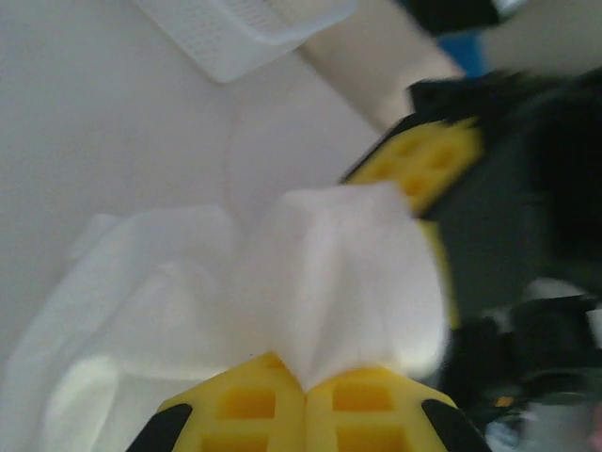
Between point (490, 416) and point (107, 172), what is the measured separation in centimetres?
45.9

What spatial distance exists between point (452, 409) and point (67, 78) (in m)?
0.398

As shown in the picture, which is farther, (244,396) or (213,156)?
(213,156)

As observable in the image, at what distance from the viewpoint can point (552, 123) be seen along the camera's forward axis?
99mm

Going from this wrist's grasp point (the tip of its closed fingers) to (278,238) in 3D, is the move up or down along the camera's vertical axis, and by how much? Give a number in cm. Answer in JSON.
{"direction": "up", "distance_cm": 3.1}

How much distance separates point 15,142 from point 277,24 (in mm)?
393

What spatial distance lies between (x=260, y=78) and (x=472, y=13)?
1.338 feet

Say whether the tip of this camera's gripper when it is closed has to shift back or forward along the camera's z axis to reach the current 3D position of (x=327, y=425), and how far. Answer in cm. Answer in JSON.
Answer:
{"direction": "back", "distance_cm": 3.6}

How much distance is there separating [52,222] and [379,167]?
25.9 cm

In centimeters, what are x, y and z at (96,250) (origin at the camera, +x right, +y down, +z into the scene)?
(-15.4, 1.8, 27.6)

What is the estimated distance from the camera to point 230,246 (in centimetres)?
33.9

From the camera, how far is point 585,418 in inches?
20.14

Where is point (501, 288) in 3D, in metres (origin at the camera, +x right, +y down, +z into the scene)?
(0.059, 0.019, 0.108)

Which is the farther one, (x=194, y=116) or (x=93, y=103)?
(x=194, y=116)

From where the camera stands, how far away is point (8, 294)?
0.239m

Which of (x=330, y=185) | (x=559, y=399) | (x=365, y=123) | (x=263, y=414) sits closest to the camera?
(x=263, y=414)

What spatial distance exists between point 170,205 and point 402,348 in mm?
292

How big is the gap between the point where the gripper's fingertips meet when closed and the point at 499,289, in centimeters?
6.1

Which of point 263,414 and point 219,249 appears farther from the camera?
point 219,249

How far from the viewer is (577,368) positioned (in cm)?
30.5

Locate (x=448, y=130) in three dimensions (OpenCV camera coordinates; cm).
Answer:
(4.4, -2.9, 11.1)

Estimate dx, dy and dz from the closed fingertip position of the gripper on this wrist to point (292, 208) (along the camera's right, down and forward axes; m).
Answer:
(-0.004, -0.039, 0.002)

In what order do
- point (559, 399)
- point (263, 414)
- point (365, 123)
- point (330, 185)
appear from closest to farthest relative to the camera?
1. point (263, 414)
2. point (559, 399)
3. point (330, 185)
4. point (365, 123)

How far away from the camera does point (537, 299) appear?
1.153 feet

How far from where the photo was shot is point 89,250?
275 mm

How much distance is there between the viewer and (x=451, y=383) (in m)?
0.401

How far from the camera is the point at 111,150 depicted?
0.324 m
